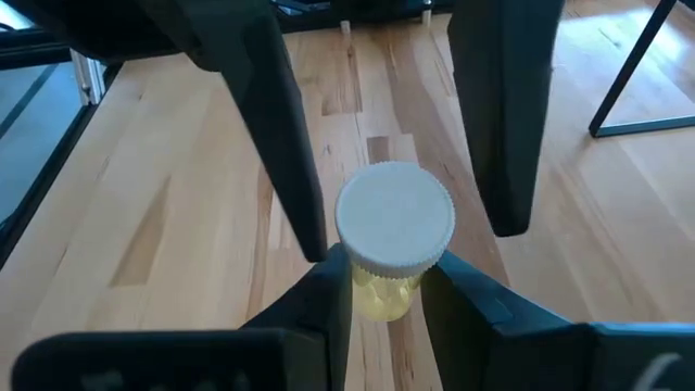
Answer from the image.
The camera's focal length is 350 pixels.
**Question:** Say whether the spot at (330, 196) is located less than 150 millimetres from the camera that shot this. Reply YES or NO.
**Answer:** NO

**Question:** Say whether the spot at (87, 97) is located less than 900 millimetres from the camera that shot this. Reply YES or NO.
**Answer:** YES

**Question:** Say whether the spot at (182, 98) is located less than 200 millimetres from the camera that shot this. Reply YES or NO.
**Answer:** NO

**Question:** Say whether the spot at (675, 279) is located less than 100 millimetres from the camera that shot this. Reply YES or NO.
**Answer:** NO

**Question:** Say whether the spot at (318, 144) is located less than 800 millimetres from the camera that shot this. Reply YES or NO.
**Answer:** YES

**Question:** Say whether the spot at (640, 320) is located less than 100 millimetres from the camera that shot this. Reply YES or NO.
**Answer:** NO

